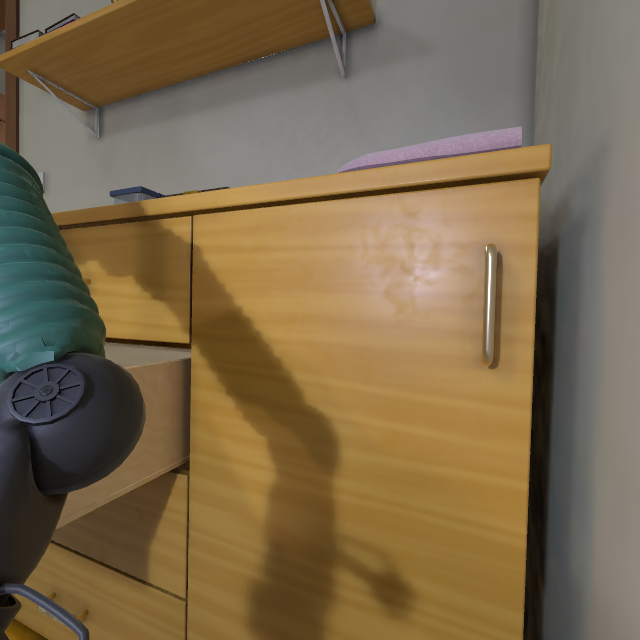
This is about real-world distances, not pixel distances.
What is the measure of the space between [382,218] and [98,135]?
135.5 cm

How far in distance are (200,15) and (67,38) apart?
0.40 m

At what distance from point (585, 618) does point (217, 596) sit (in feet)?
1.47

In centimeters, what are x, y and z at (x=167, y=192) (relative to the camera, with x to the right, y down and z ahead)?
(-49.8, -41.6, 115.7)

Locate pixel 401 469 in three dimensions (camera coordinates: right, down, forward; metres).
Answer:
(0.092, 0.169, 0.402)

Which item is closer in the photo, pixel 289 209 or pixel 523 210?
pixel 523 210

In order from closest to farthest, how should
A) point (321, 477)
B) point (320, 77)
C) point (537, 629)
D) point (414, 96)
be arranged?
point (321, 477) < point (537, 629) < point (414, 96) < point (320, 77)

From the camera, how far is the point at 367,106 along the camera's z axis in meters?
0.89

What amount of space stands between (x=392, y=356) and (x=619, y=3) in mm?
377

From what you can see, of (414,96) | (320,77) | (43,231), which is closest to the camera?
(43,231)

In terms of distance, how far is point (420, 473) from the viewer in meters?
0.39

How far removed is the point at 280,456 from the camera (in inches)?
18.23

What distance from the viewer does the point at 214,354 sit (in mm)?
503

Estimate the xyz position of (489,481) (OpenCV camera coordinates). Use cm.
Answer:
(17.5, 16.7, 36.6)

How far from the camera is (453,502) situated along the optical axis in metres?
0.38

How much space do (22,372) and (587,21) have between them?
61.9 centimetres

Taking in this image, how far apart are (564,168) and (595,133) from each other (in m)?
0.13

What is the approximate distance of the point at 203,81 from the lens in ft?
3.59

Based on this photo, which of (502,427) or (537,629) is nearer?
(502,427)

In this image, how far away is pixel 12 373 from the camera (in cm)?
18.5

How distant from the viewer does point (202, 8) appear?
0.85m

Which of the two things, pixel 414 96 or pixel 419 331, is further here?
pixel 414 96

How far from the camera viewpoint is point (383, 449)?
0.41 m
